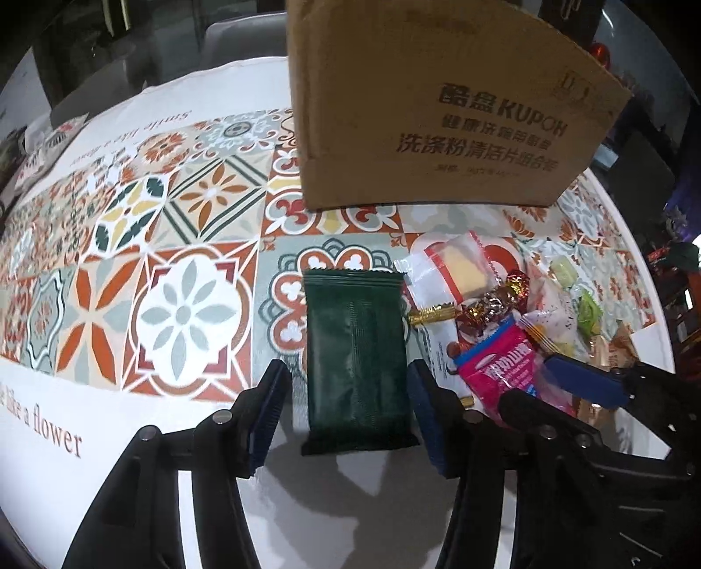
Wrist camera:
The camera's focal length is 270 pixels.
<question>What's the z-distance of the cloth at <184, 244> from the camera? [cm]</question>
<answer>Approximately 15.4 centimetres.</answer>
<question>How much greater is the camera distance to pixel <512, 479> than to pixel <476, 498>? [cm]</question>
<answer>My estimate is 6.1 centimetres.</answer>
<question>quick q: pixel <202, 181> under 30 centimetres from the cam?</question>
<answer>yes</answer>
<question>What's the distance to pixel <317, 114> from the camera position? [cm]</question>
<answer>Pixel <317, 114> sits about 10.1 centimetres away.</answer>
<question>Which of these is closer to the viewer: pixel <547, 297> or pixel <460, 439>?</question>
<answer>I'd say pixel <460, 439>.</answer>
<question>Measure how far the cloth at <184, 244> and pixel <202, 181> are from each other. [cm]</question>
<answer>Around 6.5 centimetres, point to point.</answer>
<question>From this vantage point, how far off is pixel <559, 316>? [cm]</question>
<answer>That's 11.9 centimetres.</answer>
